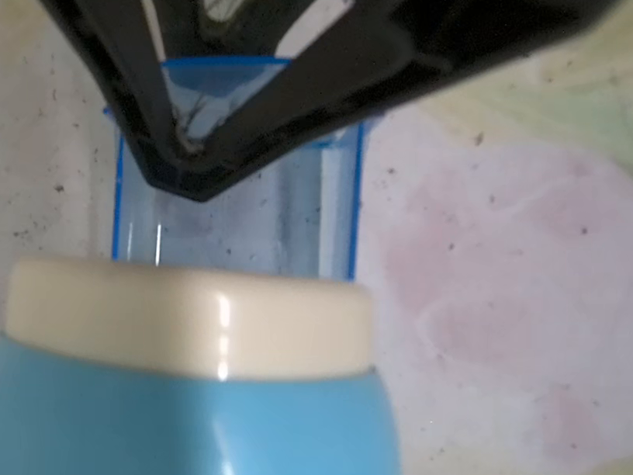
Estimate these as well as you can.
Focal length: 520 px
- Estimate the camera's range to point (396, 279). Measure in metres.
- 0.140 metres.
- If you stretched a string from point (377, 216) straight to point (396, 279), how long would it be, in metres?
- 0.015 metres.
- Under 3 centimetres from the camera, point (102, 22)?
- No.
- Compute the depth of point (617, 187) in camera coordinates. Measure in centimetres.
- 14.8 centimetres.
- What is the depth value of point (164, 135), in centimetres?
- 9.4 centimetres.
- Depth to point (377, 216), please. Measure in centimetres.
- 14.1 centimetres.
